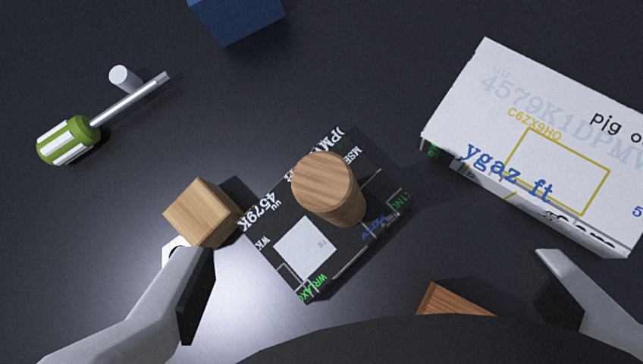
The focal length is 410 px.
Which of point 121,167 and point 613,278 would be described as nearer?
point 613,278

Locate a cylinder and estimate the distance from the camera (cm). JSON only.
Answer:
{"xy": [328, 189], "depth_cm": 16.7}

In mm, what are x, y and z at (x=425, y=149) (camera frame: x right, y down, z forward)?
(67, -21, 265)

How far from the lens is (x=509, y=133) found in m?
0.240

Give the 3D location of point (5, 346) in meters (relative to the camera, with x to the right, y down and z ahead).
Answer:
(-0.229, 0.119, 0.299)

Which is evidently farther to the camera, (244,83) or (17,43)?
(17,43)

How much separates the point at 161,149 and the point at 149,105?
0.038m

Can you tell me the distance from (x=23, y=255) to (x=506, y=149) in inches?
13.69

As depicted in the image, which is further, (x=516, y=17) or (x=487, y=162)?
(x=516, y=17)

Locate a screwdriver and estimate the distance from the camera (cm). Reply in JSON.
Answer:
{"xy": [86, 130], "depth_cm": 29.7}

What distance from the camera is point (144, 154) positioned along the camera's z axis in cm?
30.8

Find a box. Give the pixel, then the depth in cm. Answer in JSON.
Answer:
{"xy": [315, 239], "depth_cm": 25.4}

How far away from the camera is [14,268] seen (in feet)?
1.013

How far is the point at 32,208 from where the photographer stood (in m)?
0.316

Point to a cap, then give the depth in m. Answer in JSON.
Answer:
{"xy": [125, 79], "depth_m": 0.299}

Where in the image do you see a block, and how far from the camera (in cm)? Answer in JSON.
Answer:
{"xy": [204, 214], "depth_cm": 25.6}

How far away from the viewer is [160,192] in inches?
11.81

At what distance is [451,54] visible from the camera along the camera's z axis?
282 millimetres

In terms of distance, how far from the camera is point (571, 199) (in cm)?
22.8

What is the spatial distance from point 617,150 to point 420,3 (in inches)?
6.22

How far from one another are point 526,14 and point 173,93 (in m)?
0.258

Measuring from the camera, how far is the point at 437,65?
28.2 centimetres
